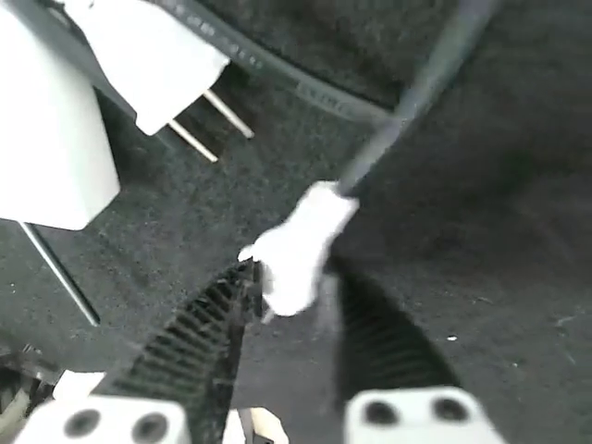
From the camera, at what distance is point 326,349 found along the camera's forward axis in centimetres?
16.7

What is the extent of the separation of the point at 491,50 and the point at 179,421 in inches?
3.49

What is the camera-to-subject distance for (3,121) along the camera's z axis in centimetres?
9.6

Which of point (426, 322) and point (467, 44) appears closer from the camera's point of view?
point (467, 44)

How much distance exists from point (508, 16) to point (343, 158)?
4.4 centimetres

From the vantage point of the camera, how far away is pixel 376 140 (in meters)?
0.096

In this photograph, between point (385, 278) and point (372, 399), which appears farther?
point (385, 278)

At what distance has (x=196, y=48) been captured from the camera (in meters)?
0.085

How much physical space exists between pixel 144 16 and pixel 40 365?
235mm

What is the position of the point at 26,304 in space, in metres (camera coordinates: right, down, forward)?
(-0.127, 0.038, 0.190)

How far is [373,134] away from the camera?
0.096m

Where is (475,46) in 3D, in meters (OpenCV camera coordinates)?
(0.032, -0.033, 0.079)

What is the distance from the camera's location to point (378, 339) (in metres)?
0.097

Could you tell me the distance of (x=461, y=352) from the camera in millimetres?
150

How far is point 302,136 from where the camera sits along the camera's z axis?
0.327 ft

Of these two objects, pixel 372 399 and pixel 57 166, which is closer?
pixel 372 399

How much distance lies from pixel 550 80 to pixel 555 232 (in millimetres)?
42
